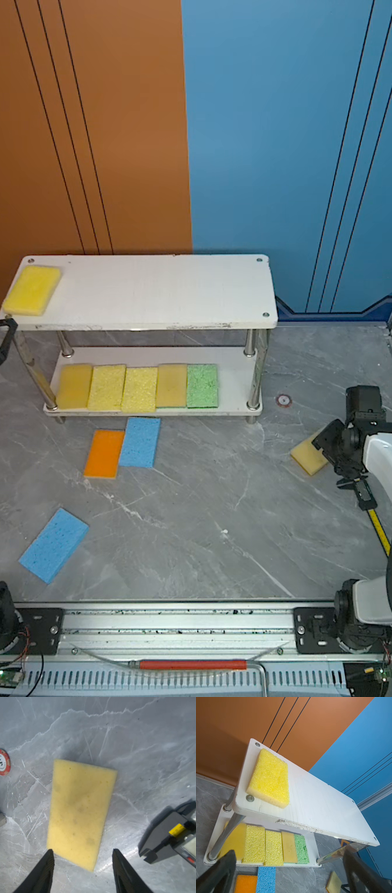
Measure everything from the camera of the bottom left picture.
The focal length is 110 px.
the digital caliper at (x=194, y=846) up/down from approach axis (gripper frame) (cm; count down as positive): -0.5
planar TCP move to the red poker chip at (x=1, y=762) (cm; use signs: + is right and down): [-13.3, -4.6]
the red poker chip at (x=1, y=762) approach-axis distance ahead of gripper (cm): 12.3
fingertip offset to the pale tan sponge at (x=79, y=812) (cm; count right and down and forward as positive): [-0.3, -0.9, 4.4]
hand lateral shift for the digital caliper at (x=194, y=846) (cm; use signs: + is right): 9.8
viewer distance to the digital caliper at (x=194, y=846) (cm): 9.6
